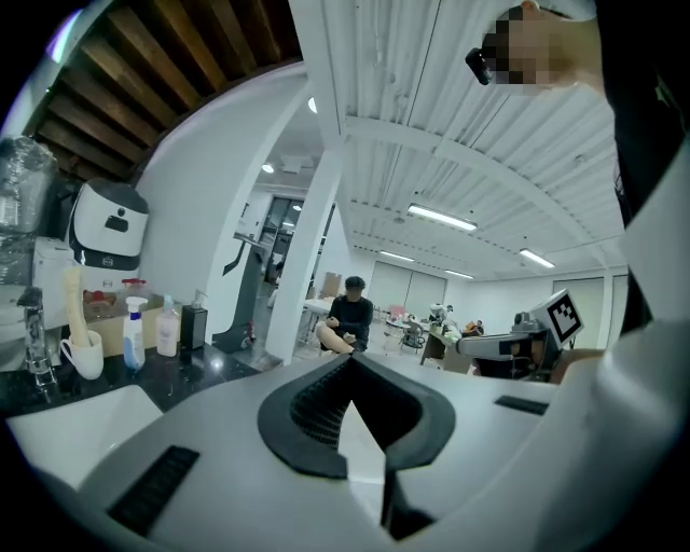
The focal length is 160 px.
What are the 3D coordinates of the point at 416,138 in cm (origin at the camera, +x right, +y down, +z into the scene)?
(70.4, -137.7, 129.5)

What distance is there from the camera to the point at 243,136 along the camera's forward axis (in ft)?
2.524

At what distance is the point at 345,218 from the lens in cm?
363.9

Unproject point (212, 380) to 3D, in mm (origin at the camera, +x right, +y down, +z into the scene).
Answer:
(-344, 272, 303)

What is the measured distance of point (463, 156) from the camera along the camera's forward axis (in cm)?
126.3

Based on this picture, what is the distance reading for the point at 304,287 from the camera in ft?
5.249

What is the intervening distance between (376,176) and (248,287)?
233.3cm

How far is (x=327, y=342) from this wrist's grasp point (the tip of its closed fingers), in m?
1.502

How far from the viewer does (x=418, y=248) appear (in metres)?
4.450

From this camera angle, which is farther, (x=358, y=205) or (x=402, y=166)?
(x=358, y=205)

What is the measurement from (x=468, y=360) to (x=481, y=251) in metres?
2.812

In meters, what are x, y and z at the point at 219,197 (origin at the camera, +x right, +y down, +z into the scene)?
(-0.716, -0.429, 0.728)

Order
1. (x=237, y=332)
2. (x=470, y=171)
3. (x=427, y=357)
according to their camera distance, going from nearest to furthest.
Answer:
(x=237, y=332), (x=470, y=171), (x=427, y=357)

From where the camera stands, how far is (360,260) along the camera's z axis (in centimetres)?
533.6

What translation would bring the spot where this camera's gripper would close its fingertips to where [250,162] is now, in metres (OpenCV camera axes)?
(-0.556, -0.691, 0.630)

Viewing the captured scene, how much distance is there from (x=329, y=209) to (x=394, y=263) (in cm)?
373.0

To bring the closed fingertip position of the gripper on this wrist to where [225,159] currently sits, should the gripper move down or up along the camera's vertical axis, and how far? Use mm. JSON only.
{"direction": "up", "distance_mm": 779}

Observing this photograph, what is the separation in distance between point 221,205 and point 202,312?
63.3cm

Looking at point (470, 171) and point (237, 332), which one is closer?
point (237, 332)

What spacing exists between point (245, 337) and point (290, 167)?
6260 millimetres

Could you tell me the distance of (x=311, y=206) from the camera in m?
1.600

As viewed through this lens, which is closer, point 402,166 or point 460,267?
point 402,166

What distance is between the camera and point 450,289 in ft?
16.281

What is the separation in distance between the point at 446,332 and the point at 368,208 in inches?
110.44

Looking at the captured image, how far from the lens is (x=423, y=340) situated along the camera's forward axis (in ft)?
13.851

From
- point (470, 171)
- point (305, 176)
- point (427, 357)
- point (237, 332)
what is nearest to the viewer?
point (237, 332)

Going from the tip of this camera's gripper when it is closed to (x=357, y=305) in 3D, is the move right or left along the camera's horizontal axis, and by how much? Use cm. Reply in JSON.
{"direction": "right", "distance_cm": 10.5}
